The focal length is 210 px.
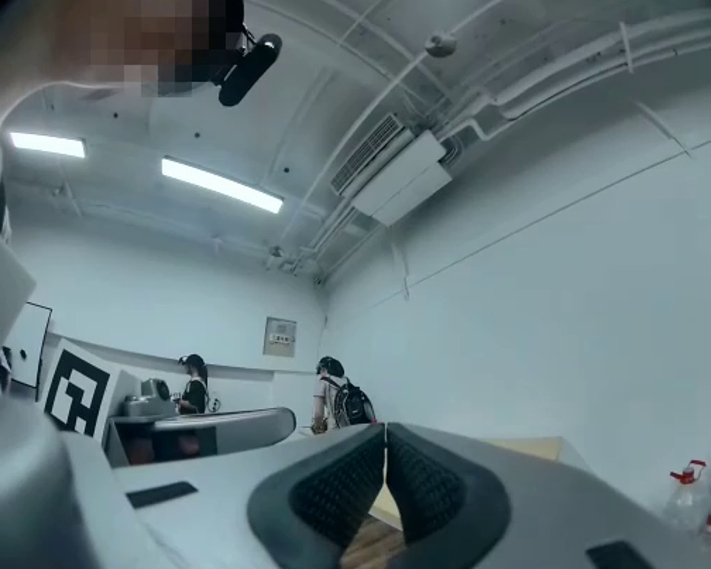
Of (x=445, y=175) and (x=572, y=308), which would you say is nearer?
(x=572, y=308)

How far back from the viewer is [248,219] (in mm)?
2758

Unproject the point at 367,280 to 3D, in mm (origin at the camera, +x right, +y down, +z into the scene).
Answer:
(153, -56, 2765)

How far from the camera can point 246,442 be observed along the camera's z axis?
0.397 feet

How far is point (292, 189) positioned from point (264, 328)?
6.071 feet

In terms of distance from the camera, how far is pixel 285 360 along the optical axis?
286.7 centimetres

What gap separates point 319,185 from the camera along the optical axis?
247.2 cm

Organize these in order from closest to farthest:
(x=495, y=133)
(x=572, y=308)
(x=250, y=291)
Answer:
(x=572, y=308), (x=495, y=133), (x=250, y=291)

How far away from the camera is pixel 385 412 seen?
6.116ft

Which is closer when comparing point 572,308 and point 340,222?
point 572,308

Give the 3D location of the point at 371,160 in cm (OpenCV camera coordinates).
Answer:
(11.7, -108.2, 175.9)

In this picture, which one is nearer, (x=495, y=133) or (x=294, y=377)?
(x=495, y=133)

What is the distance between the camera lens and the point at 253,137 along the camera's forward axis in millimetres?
1968

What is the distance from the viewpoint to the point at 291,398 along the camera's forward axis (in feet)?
8.855

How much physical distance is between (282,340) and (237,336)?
0.626 meters

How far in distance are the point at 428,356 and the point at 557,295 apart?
109.9cm

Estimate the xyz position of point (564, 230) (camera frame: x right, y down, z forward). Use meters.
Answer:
(1.356, -0.412, 1.019)

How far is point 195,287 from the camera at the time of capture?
2563 millimetres

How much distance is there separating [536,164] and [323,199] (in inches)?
88.83

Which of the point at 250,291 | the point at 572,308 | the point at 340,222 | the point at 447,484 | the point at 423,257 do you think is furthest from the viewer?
the point at 250,291

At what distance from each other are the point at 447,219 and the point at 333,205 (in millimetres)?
1420

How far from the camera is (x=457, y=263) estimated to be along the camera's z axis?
1.703 m

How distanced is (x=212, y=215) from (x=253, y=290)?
45.60 inches
